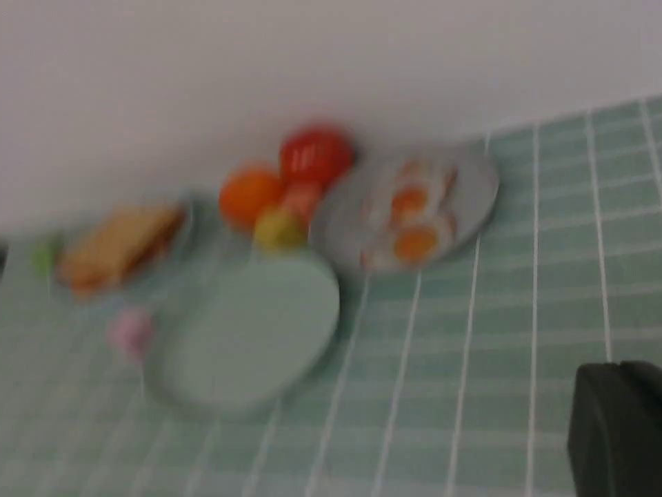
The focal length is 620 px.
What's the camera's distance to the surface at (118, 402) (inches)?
23.4 inches.
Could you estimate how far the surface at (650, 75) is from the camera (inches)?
21.6 inches.
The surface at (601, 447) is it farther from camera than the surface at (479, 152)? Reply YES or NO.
NO.
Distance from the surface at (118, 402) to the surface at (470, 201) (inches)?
14.8 inches.
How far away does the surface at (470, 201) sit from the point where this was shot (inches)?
22.2 inches.
